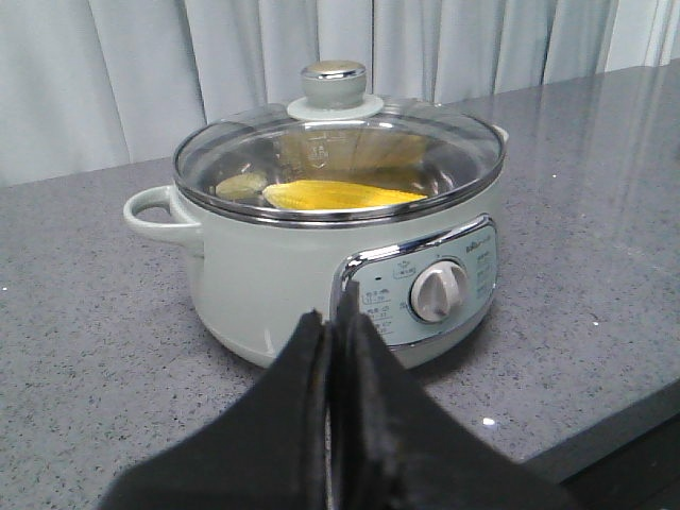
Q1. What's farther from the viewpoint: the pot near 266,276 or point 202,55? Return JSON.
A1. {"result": "point 202,55"}

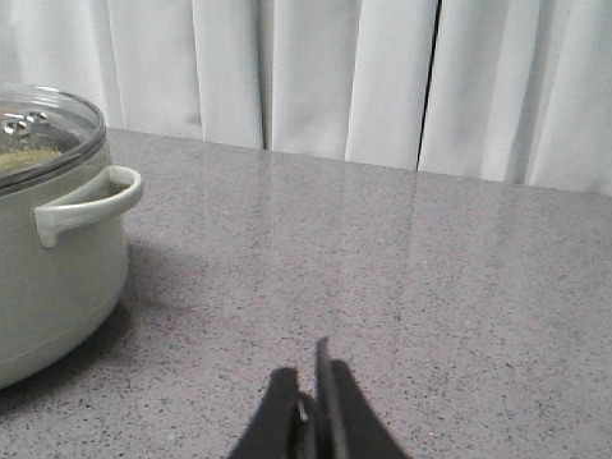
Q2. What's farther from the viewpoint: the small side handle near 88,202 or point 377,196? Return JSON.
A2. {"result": "point 377,196"}

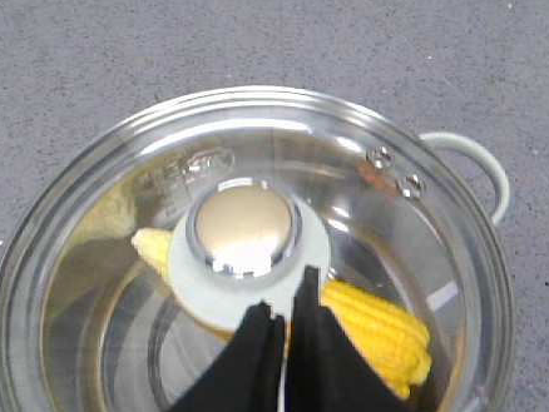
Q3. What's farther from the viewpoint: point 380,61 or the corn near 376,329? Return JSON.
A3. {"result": "point 380,61"}

